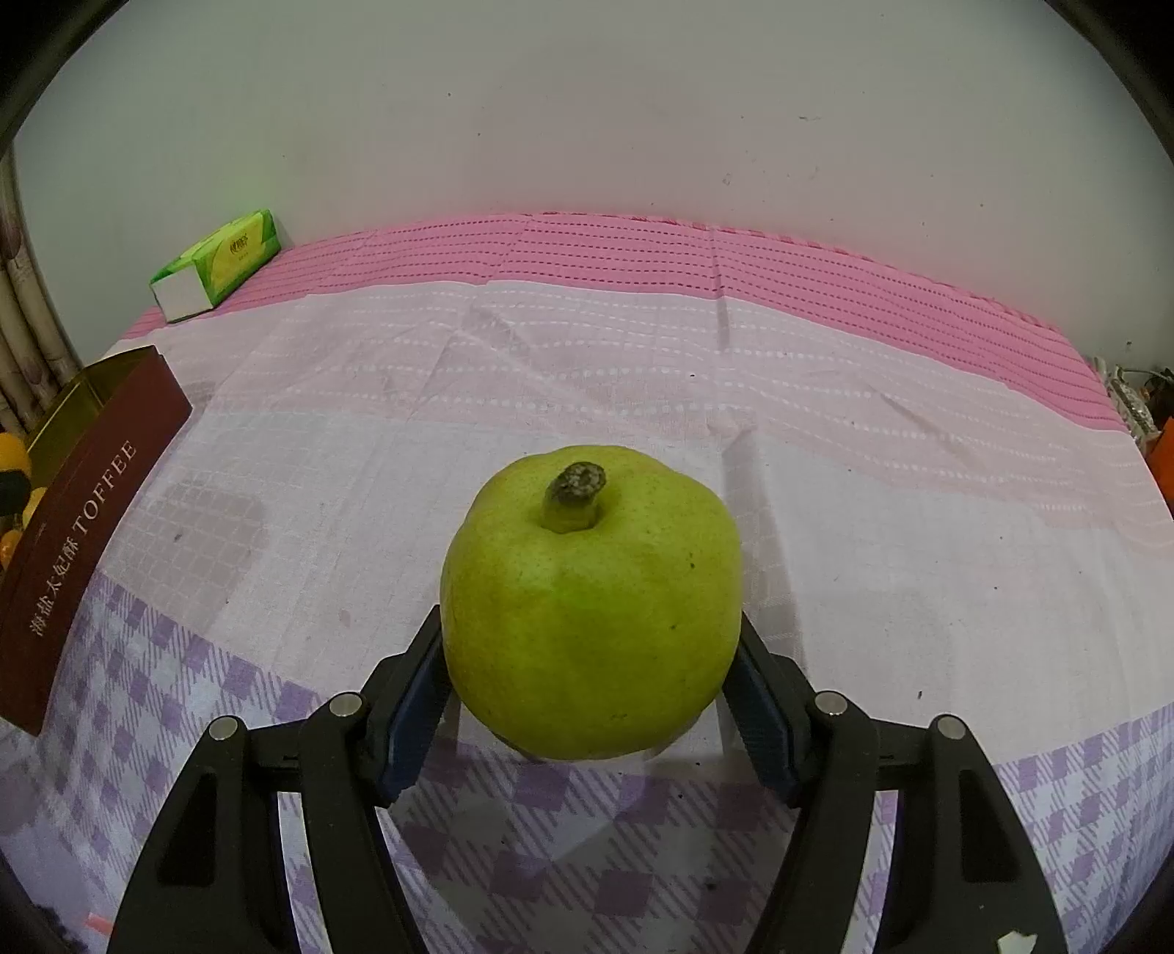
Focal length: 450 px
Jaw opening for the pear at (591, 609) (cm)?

around 5.9 centimeters

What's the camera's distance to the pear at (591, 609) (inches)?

around 2.7 inches

